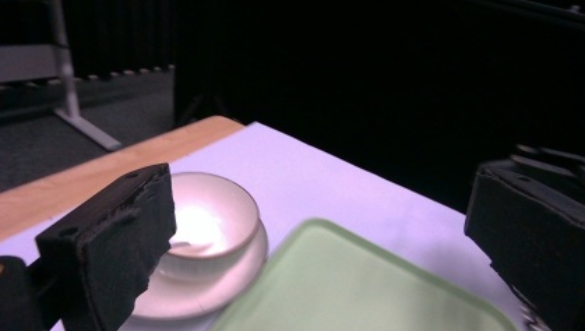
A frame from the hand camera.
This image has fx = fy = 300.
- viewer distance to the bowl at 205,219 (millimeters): 319
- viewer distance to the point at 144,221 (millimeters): 76
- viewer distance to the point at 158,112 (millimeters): 1962
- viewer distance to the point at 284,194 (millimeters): 456
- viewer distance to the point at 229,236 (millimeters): 299
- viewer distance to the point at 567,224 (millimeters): 63
